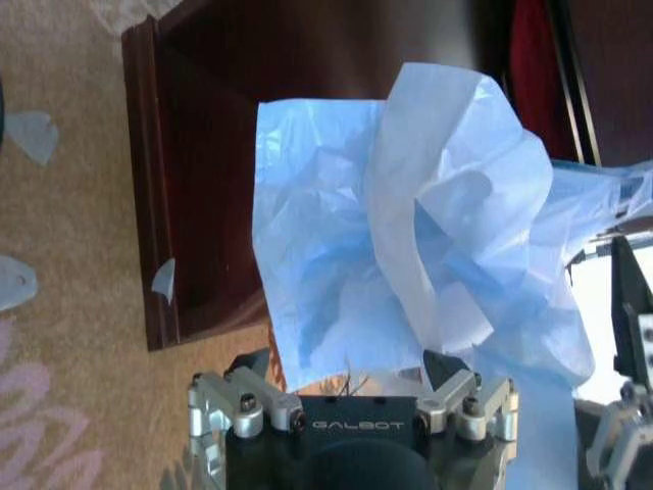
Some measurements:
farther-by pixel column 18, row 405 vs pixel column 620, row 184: 8.0cm
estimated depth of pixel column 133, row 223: 56.2cm
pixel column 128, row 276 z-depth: 54.0cm
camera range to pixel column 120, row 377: 50.6cm
